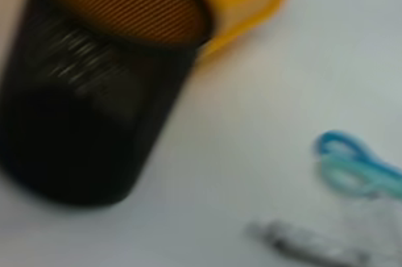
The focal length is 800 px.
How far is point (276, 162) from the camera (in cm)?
46.0
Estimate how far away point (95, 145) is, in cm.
34.4
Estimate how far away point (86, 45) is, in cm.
31.1
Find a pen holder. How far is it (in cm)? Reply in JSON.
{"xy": [98, 71], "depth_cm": 31.9}
